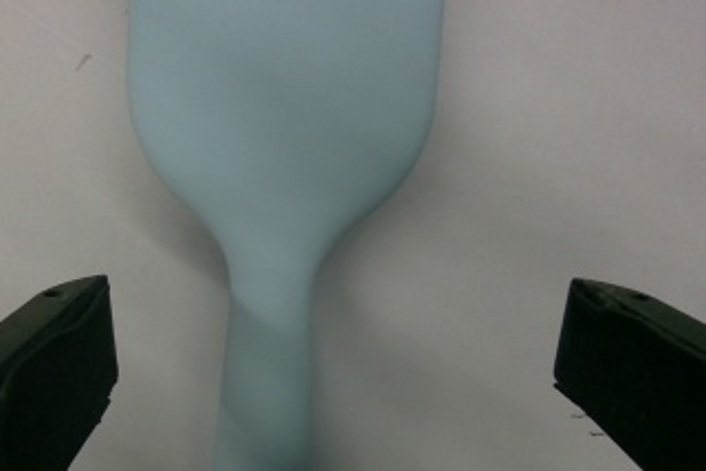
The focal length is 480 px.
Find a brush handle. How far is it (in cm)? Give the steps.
Pixel: (265, 421)
Opposite edges: (221, 397), (309, 399)
Apparent span = √((309 − 221)² + (399 − 397)²) = 88 px
Real span ≈ 1.9 cm
Distance from the camera = focal length × real span ÷ apparent span = 480 × 1.9 ÷ 88 = 10.4 cm
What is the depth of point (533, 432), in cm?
14.8
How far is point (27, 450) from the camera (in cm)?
6.3
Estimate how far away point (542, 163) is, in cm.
14.5
